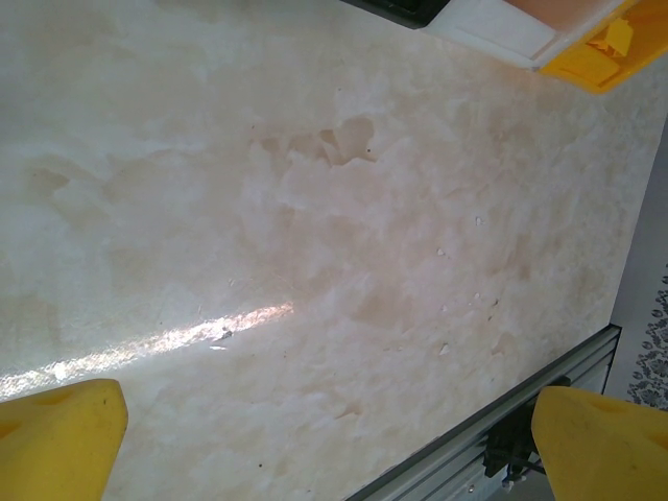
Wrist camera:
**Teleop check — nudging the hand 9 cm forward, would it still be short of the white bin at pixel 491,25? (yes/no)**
Yes.

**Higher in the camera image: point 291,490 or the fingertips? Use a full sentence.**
The fingertips are higher in the camera image.

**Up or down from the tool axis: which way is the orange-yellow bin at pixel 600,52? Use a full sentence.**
In the gripper frame, pointing straight at the orange-yellow bin at pixel 600,52 requires the gripper to move up.

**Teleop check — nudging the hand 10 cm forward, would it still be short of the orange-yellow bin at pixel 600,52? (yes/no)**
Yes.

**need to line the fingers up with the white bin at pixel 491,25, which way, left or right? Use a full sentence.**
To center on the white bin at pixel 491,25, the arm must translate right.

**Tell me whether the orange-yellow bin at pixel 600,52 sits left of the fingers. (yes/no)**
No.

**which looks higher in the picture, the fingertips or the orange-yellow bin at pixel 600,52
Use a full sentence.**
In the picture, the orange-yellow bin at pixel 600,52 appears higher than the fingertips.

